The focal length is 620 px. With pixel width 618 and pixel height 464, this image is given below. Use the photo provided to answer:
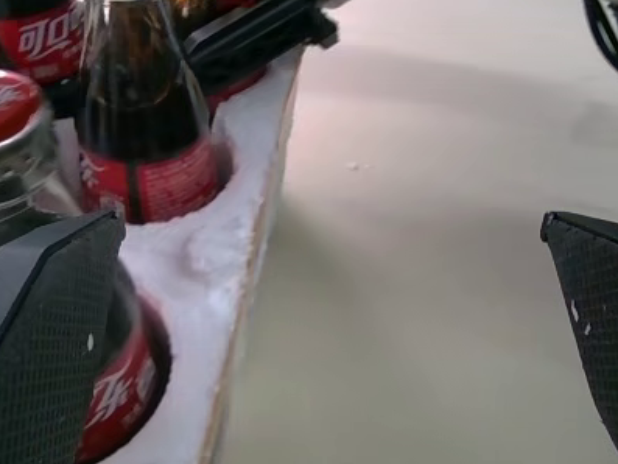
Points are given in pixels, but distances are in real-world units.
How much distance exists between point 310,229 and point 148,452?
193 mm

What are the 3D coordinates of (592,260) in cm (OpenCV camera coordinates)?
(4.1, 0.4, 9.1)

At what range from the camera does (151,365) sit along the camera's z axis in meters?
0.163

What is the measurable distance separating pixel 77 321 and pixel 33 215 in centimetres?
6.1

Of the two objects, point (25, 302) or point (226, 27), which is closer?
point (25, 302)

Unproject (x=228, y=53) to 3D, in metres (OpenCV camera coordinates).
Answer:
(-0.031, -0.069, 0.231)

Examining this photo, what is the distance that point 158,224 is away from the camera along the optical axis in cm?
20.1

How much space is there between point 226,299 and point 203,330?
0.012 metres

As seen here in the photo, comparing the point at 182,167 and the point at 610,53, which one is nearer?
the point at 182,167

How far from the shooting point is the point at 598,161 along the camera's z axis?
1.312 ft

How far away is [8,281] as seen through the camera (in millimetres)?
70

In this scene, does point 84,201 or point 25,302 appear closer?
point 25,302

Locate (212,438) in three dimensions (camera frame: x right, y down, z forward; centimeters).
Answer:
(-2.3, 4.9, 14.9)

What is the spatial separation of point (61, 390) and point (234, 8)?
19.6 cm

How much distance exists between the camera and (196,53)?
0.229 meters

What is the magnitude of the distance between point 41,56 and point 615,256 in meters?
0.246

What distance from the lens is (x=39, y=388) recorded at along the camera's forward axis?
2.76 inches

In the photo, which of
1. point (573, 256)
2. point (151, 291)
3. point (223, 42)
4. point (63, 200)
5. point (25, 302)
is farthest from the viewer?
point (223, 42)

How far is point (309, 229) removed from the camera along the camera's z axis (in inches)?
12.86

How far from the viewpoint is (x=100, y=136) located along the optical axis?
0.630ft

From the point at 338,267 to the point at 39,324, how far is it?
24.6cm

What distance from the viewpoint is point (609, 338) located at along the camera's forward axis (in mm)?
87

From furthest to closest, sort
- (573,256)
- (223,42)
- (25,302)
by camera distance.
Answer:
(223,42), (573,256), (25,302)
